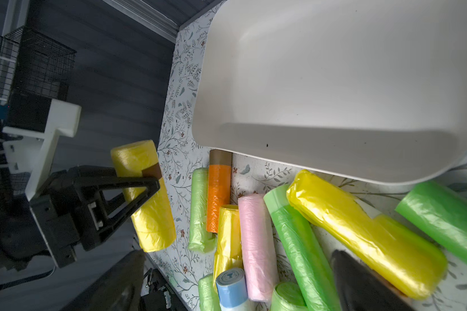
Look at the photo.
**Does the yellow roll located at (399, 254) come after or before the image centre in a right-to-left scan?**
Before

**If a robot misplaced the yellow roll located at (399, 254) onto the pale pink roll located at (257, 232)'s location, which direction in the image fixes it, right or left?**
Right

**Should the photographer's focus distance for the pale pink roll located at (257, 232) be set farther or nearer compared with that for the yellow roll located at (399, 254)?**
Farther

